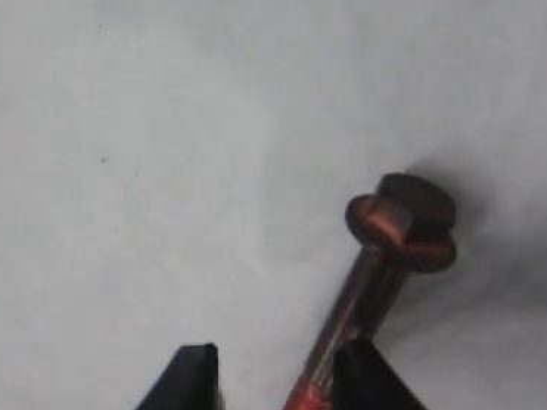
Query: Has the spot at (131, 186) got more than 40 cm of space between it and the camera? True or false?
Result: false
Query: I want the one farther from the camera, the spot at (6, 388) or the spot at (468, 95).
Result: the spot at (6, 388)
Query: What's the distance from my viewpoint to the spot at (31, 354)?
Result: 19.6 cm
Query: Distance of the spot at (108, 39) relative to the spot at (6, 388)?
Result: 10.5 cm
Query: how far is it the spot at (263, 306) to the spot at (468, 95)
Result: 6.4 cm
Query: the camera and the spot at (108, 39) more than 30 cm apart? True or false?
Result: false
